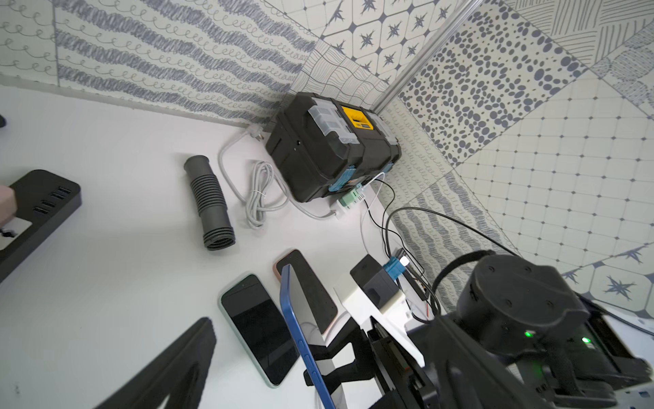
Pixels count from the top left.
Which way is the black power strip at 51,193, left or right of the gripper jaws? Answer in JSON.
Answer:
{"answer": "left"}
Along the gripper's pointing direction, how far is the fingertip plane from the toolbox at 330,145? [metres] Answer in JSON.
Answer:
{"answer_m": 0.419}
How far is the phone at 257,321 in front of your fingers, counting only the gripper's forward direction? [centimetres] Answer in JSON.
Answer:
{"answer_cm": 17.6}
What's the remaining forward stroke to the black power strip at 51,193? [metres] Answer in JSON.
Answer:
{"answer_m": 0.183}
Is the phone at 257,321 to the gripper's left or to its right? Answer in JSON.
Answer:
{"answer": "left"}
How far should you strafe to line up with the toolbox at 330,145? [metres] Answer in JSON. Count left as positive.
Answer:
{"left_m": -0.017}
